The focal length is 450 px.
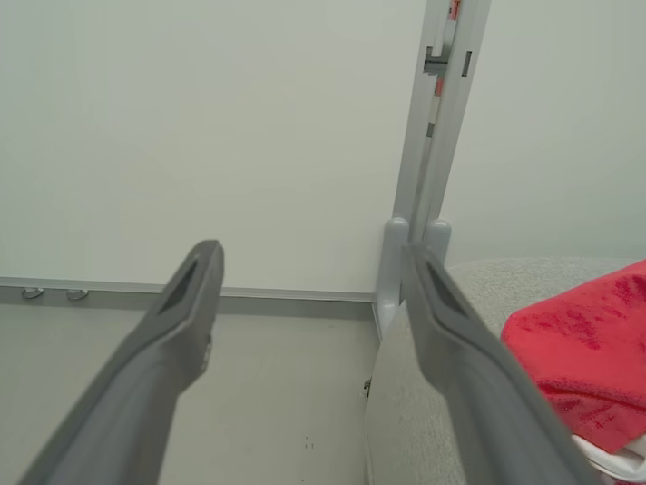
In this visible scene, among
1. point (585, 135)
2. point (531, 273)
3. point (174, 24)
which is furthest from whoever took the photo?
point (585, 135)

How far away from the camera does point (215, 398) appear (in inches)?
25.82

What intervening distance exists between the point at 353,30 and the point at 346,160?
17.7 cm

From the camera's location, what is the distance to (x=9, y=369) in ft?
2.17

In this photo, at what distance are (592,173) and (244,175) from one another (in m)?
0.51

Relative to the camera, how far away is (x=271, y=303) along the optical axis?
842 mm

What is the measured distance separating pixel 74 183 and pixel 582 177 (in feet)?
2.48

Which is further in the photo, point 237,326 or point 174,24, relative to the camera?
point 237,326

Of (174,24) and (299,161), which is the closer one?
(174,24)

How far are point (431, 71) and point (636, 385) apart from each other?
1.547ft

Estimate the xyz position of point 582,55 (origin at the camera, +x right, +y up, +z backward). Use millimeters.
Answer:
(337, 242, -577)

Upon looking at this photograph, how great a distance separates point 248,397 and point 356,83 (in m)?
0.47

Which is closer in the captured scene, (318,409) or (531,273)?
(531,273)

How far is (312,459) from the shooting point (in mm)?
594

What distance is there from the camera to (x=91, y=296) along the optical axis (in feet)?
2.70

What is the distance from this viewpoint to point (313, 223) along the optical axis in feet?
2.30

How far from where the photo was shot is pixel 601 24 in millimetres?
556

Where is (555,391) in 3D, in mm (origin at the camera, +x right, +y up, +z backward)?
(123, -79, -245)

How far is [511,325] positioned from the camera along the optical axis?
0.28 meters

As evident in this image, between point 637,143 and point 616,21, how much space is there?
18.0 cm

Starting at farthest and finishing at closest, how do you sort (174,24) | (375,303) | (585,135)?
(375,303), (585,135), (174,24)

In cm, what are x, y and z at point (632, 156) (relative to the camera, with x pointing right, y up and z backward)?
(44.5, 12.3, -64.9)

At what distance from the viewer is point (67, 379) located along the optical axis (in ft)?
2.17
